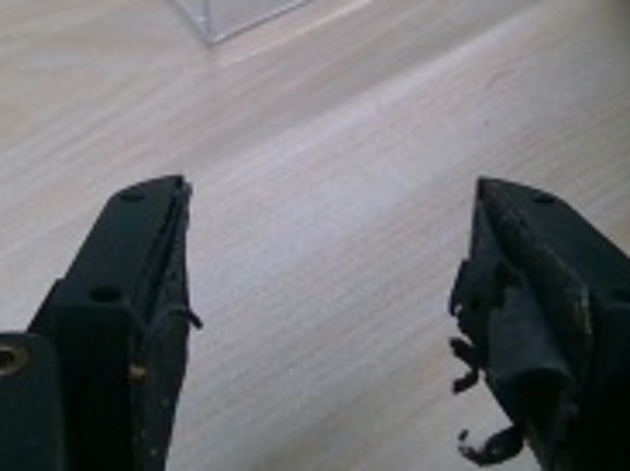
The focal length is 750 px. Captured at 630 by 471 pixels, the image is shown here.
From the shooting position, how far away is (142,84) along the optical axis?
18.1 cm

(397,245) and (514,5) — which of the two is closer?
(397,245)

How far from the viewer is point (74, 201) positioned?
163mm

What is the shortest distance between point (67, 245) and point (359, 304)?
2.49 inches

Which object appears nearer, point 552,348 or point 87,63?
point 552,348

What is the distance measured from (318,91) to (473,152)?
4.0 centimetres

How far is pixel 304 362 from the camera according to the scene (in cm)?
14.8

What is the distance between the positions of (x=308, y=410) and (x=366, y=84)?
8.3 cm

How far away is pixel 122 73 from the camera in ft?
0.599

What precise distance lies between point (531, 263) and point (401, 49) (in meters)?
0.113

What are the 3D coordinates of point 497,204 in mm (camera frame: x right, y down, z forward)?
(24, -4, 100)

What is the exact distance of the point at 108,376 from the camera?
7.4cm

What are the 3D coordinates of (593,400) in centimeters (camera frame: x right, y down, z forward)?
(2.8, 1.7, 7.8)

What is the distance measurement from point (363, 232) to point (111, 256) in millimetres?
88

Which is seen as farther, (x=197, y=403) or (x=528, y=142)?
(x=528, y=142)

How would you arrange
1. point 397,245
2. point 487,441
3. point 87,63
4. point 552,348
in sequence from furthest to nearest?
1. point 87,63
2. point 397,245
3. point 487,441
4. point 552,348

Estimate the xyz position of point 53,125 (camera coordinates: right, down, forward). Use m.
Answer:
(-0.062, -0.026, 0.173)

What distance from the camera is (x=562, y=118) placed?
0.600 ft

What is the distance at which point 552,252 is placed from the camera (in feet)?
0.280

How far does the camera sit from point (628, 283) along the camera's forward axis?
0.261 feet

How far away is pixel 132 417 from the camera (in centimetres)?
7.5

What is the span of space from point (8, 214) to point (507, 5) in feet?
0.455

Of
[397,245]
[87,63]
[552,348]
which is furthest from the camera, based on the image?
[87,63]
